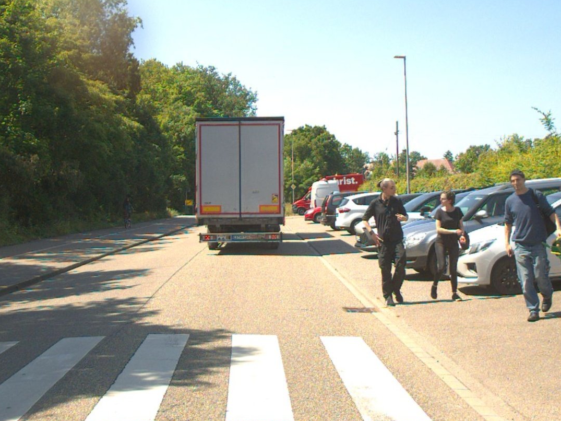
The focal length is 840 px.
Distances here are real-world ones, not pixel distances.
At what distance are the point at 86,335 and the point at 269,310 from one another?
300cm

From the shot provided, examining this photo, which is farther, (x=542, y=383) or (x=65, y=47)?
(x=65, y=47)

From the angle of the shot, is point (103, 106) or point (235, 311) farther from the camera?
point (103, 106)

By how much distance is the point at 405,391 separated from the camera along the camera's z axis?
706 centimetres

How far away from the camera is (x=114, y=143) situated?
176ft

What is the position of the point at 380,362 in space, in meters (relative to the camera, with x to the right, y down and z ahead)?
(0.98, 1.42, 8.33)

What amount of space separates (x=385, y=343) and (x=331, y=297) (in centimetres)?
455

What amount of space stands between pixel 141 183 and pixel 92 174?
14873 millimetres

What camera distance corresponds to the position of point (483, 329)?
32.8ft

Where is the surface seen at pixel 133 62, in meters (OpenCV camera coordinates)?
(-12.60, -12.03, 71.76)

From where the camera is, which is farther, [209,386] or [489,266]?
[489,266]

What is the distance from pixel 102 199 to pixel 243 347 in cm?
4642

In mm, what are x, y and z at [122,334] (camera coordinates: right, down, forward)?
(-1882, 1408, 9978)

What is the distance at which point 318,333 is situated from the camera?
10142 mm

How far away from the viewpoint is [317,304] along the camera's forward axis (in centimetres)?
1277

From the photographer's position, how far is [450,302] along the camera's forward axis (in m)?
12.6

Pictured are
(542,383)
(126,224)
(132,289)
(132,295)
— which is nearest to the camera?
(542,383)

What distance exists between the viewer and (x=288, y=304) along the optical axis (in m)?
12.8

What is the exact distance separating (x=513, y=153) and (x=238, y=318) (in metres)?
22.7

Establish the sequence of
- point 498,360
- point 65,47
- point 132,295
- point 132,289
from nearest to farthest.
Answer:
point 498,360
point 132,295
point 132,289
point 65,47

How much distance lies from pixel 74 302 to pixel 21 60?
1073 inches

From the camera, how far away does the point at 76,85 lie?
48.3 m

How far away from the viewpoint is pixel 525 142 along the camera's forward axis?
3145 centimetres
